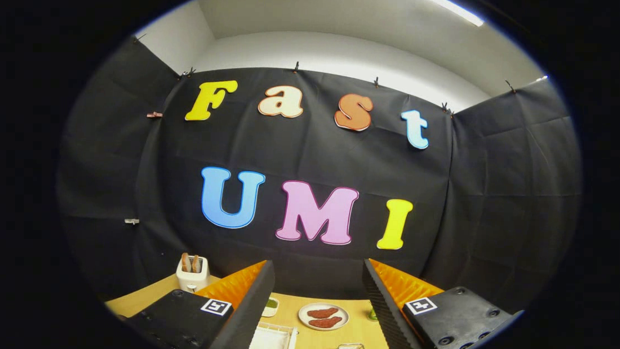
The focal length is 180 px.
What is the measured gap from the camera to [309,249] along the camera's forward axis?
745 mm

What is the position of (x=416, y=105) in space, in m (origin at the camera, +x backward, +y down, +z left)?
(-0.879, -0.487, -0.623)

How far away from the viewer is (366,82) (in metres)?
0.880

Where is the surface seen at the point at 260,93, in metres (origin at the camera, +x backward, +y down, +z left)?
(-0.840, -0.490, 0.260)

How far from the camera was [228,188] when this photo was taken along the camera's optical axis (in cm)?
76.7

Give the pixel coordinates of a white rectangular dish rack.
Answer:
(270, 348)

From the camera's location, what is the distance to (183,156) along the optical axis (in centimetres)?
77.2

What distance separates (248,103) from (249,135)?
0.215 metres

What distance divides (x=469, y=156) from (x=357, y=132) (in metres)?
0.672

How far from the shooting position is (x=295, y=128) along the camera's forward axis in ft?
2.699

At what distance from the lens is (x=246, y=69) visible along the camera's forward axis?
86.2 centimetres

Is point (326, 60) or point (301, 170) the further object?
point (326, 60)

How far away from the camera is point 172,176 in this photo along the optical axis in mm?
754

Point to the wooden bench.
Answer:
[317,345]

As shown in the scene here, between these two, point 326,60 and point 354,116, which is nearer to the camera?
point 354,116

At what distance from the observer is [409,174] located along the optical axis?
2.690ft

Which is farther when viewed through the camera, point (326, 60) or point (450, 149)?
point (326, 60)

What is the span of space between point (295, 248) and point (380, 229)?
0.406 m

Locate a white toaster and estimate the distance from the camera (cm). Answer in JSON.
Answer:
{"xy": [193, 278], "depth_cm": 41.4}

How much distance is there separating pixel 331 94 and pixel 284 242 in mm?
858

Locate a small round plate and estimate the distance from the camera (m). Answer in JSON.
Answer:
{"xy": [323, 316], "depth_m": 0.478}
